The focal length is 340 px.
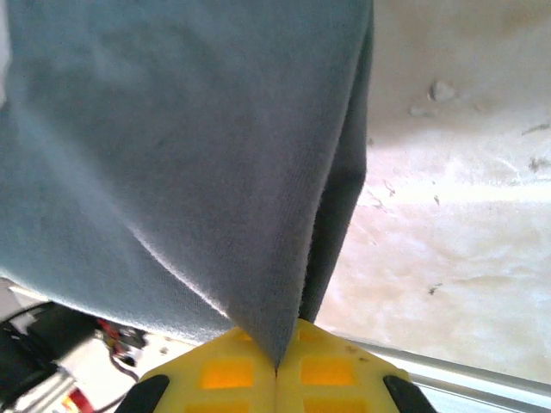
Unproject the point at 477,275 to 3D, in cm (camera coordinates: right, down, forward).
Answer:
(9.1, 3.0, 15.2)

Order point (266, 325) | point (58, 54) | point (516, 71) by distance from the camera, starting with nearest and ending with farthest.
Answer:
point (266, 325) < point (516, 71) < point (58, 54)

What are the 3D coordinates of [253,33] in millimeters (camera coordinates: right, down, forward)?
(-9, -74, 141)

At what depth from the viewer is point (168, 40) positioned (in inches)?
6.41

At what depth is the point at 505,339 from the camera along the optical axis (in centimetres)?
15.9

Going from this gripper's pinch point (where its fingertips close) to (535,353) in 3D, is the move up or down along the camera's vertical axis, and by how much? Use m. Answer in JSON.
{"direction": "down", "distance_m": 0.031}

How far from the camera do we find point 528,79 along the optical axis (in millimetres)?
112

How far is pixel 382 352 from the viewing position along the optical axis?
207mm

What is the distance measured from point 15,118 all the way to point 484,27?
247 mm

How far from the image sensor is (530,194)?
0.127 meters

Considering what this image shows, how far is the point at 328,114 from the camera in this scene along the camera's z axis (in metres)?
0.119

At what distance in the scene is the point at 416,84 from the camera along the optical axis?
0.423 ft

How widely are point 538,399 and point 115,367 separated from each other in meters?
0.490

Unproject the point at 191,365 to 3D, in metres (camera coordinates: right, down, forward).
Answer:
(-0.017, 0.031, 0.067)

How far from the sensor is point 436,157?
13.7 cm

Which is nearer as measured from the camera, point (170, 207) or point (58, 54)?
point (170, 207)

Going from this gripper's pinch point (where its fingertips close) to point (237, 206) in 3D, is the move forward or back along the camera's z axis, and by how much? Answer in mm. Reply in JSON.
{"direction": "forward", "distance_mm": 30}

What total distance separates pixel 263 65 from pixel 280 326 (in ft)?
0.341

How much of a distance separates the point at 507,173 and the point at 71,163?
0.199m

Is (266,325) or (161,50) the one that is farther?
(161,50)

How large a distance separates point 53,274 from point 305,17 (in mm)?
164

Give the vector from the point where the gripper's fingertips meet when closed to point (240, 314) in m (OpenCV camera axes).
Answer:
(-0.011, -0.005, 0.007)

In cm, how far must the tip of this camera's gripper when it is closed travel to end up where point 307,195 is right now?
4.4

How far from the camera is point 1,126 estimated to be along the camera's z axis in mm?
208

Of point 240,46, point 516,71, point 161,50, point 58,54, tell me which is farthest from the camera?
point 58,54

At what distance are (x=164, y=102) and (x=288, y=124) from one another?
7.1 centimetres

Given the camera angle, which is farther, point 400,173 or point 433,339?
point 433,339
